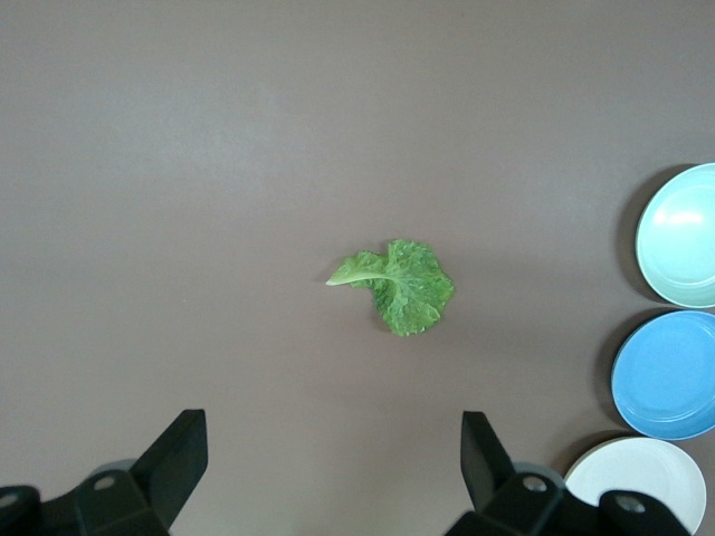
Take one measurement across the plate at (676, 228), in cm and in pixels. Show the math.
Physical size: about 17.5 cm
Edges: (675, 176), (675, 303)
Size in the image = 303 - 176 = 127 px
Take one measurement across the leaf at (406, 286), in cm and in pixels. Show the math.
Physical size: about 14.2 cm
Edges: (359, 251), (441, 312)
Size in the image = sqrt((441 - 359)^2 + (312 - 251)^2) = 102 px
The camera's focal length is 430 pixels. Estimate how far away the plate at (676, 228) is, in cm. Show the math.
Depth = focal length * physical size / size in the image = 430 * 17.5 / 127 = 59.3 cm
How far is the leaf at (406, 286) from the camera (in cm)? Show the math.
Depth = focal length * physical size / size in the image = 430 * 14.2 / 102 = 59.9 cm
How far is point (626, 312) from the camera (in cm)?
62.9
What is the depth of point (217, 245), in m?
0.60
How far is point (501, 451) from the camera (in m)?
0.12
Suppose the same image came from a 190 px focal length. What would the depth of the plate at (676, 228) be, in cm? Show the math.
Depth = focal length * physical size / size in the image = 190 * 17.5 / 127 = 26.2 cm
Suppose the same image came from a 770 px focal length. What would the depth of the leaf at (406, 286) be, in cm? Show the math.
Depth = focal length * physical size / size in the image = 770 * 14.2 / 102 = 107.2 cm
